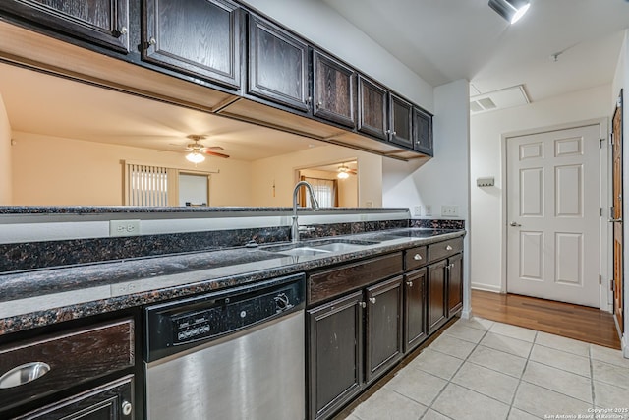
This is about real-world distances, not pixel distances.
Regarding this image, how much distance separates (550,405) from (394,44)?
2.65 meters

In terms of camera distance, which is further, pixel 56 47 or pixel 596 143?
pixel 596 143

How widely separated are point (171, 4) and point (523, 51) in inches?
108

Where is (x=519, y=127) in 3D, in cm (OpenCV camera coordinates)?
(256, -103, 369)

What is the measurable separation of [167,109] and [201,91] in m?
1.68

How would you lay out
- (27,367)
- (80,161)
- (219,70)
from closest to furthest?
(27,367) → (219,70) → (80,161)

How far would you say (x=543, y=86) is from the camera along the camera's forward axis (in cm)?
320

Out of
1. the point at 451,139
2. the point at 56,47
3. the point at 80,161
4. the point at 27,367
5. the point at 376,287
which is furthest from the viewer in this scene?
the point at 80,161

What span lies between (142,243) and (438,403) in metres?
1.81

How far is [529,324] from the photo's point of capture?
2.82m

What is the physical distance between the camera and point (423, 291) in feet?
7.36

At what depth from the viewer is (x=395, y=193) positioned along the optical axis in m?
3.49

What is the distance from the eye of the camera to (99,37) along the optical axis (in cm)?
107

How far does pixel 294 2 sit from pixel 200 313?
1.74m

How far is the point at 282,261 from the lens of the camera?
1.33 m

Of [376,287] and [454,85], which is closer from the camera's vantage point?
[376,287]

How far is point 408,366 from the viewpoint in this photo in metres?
2.08

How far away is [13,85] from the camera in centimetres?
264

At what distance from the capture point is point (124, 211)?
1362mm

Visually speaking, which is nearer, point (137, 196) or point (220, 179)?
point (137, 196)

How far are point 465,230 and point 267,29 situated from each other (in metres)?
2.53

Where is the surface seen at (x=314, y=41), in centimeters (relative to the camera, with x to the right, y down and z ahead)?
(0, -105, 184)

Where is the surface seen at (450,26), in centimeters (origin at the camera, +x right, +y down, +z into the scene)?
(100, -135, 217)
